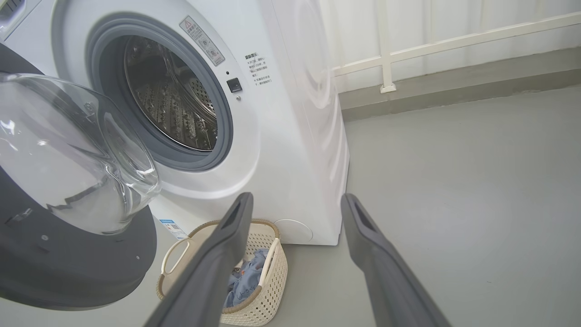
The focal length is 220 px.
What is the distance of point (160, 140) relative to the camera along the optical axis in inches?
24.03

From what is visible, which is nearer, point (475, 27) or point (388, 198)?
point (388, 198)

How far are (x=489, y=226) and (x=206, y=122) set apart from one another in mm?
909

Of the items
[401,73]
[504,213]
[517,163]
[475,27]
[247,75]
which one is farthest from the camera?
[401,73]

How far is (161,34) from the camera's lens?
0.369 m

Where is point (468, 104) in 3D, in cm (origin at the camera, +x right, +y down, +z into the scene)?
(78.7, -33.8, 95.4)

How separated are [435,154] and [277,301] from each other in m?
0.709

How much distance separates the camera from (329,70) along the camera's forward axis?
65.4cm

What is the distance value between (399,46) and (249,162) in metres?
1.049

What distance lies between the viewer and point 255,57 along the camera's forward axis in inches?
13.21

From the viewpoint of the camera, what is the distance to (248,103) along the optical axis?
40.7 centimetres

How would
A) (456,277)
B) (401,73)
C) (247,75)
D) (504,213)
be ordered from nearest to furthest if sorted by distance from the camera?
(247,75)
(456,277)
(504,213)
(401,73)

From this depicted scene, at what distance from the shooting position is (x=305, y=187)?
0.482 meters

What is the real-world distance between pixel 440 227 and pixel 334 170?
0.306 meters

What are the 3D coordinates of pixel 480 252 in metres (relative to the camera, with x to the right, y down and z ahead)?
(0.429, 0.161, 0.487)

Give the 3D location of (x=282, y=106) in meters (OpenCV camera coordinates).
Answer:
(-0.013, -0.127, 0.374)

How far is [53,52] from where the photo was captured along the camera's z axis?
0.431m

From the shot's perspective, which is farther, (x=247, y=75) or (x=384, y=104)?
(x=384, y=104)

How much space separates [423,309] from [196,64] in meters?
0.451

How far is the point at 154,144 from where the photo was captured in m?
0.588

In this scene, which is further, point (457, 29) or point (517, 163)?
point (457, 29)

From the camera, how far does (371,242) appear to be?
7.8 cm

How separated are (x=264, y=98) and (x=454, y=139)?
0.777m
